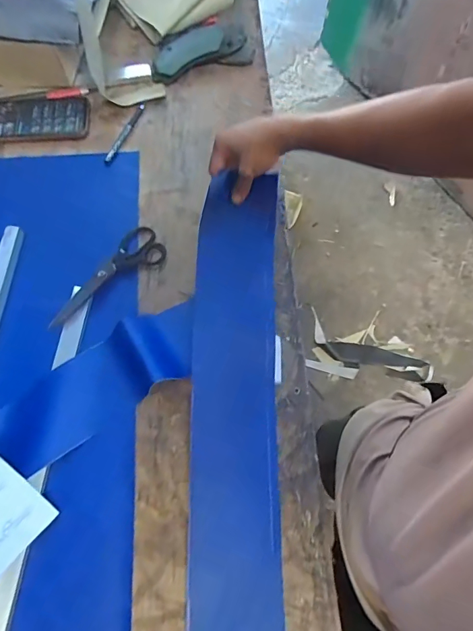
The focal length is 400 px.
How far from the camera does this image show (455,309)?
1523 millimetres

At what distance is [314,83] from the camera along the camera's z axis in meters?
1.905

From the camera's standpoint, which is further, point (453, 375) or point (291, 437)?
point (453, 375)

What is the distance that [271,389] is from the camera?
1.837 ft

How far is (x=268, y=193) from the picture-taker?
0.616 metres

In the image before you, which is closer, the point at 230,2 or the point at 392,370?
the point at 230,2

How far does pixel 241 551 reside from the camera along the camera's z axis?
511mm

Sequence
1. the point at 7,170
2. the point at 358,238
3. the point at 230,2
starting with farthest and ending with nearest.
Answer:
the point at 358,238, the point at 230,2, the point at 7,170

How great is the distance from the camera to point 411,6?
4.695 feet

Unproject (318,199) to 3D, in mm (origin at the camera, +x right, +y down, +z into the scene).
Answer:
(333, -470, 1638)

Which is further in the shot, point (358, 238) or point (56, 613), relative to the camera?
point (358, 238)

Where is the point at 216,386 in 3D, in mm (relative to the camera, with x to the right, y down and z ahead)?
(-27, 98, 554)

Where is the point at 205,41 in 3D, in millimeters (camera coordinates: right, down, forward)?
(-55, -494, 725)

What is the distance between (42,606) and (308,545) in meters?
0.324

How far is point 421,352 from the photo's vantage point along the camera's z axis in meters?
1.474

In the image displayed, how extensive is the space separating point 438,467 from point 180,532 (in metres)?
0.327

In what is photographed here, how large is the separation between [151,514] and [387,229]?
1446 millimetres

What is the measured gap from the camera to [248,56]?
2.414 ft

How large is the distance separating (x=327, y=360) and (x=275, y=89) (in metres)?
1.291

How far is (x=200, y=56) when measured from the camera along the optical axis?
2.298 feet

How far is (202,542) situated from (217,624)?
0.087m

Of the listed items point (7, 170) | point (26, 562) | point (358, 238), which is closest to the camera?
point (26, 562)

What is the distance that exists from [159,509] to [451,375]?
4.217ft
